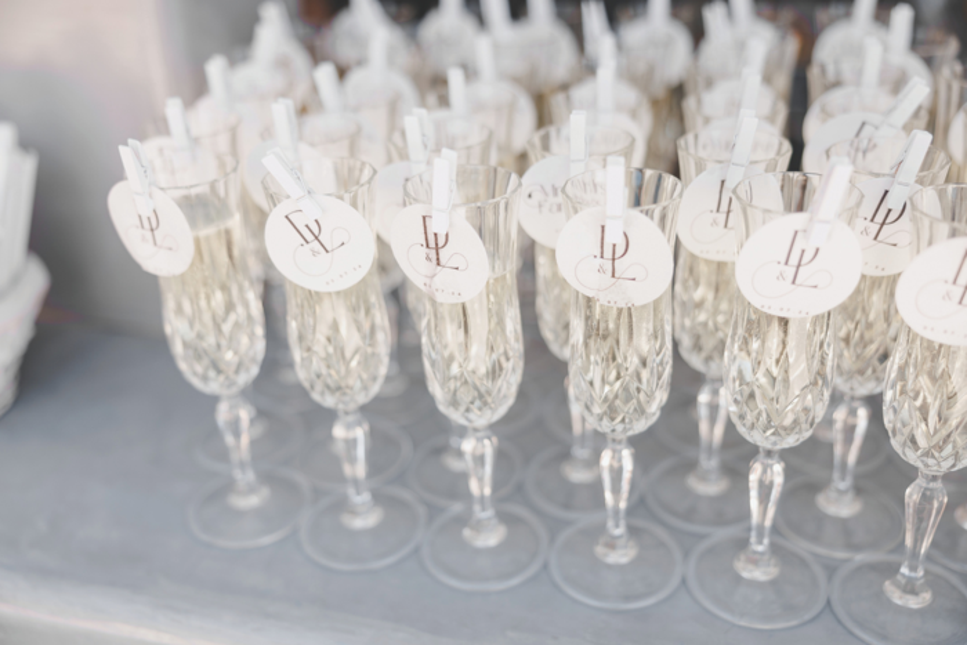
**Hey, how wide's the glass foot base at 752,594? Tell me briefly.**
64mm

**I need the width of the round paper tag at 797,268. Tell me briefly.**
The round paper tag at 797,268: about 47mm.

**Please, the length of the rim of glass at 795,173? Tell me briefly.**
50mm or so.

**Tell me how long the champagne flute at 768,421 is, end to end. Answer in a sentence.**
I'd put the champagne flute at 768,421 at 187mm.

**Who's farther from the camera here, the glass stem at 917,542 or the round paper tag at 797,268? Tell me briefly.**
the glass stem

**What's the span of the glass stem at 917,542 along its longest direction? Answer in a sentence.**
My estimate is 57mm.

**depth of the glass foot base at 752,594
Tell me briefly.**
593mm.

**Give me the depth of the rim of glass at 795,173. Tell me briefly.**
Roughly 541mm.

